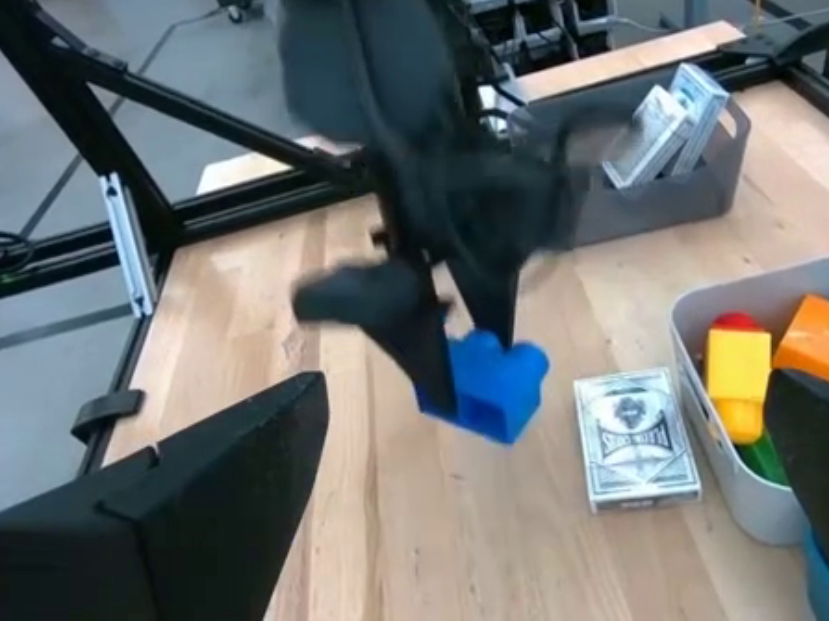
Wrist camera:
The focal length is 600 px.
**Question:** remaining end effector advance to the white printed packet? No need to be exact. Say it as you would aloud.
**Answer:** twenty-three centimetres

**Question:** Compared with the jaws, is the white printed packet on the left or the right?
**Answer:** right

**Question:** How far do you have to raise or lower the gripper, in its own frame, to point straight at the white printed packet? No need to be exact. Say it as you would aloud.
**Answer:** seventeen centimetres down

